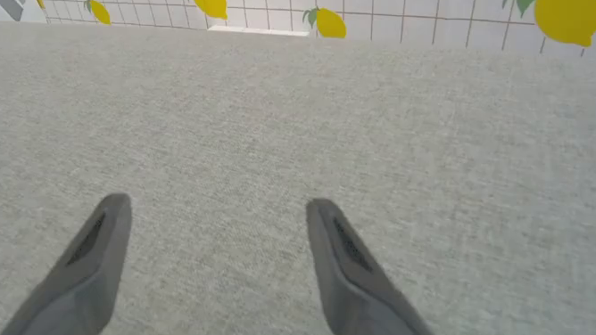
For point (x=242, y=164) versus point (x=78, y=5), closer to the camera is point (x=242, y=164).
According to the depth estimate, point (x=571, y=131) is 18.2 cm from the camera.
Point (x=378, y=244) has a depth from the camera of 13.6 cm.
